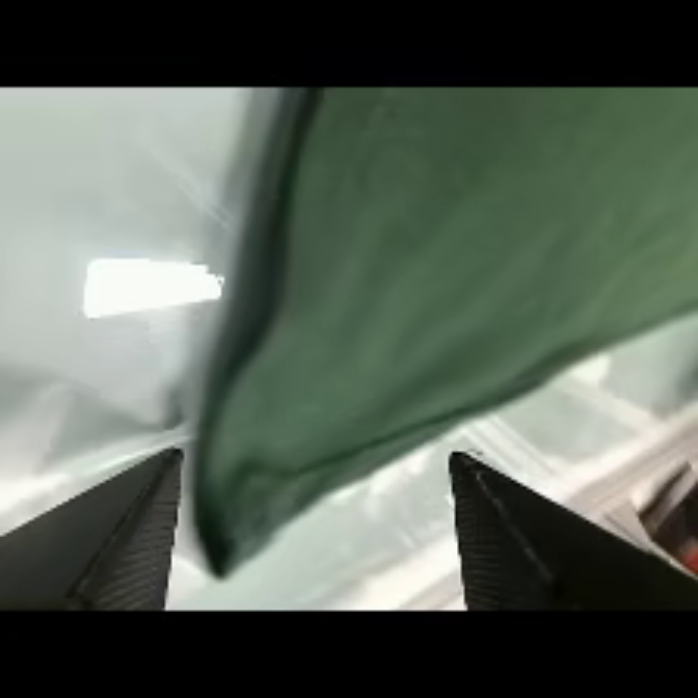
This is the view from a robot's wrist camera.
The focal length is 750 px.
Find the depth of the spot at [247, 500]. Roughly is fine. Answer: It's about 22 cm away.
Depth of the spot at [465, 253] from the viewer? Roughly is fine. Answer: Depth: 21 cm.
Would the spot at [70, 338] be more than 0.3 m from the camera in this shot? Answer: nope
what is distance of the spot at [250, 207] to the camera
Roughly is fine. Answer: The depth is 15 cm.
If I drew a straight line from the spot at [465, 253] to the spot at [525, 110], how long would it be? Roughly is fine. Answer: That's roughly 4 cm.
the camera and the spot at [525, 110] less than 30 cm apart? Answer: yep
